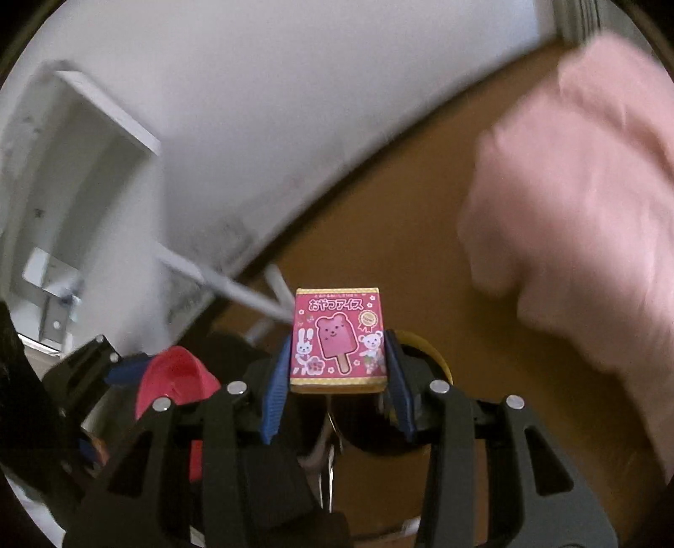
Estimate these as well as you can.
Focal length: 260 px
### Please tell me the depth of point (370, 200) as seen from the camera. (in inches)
37 inches

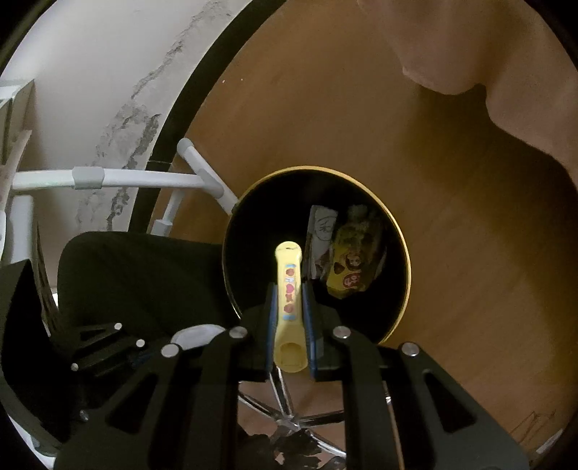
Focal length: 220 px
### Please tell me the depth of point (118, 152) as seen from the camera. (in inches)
22 inches

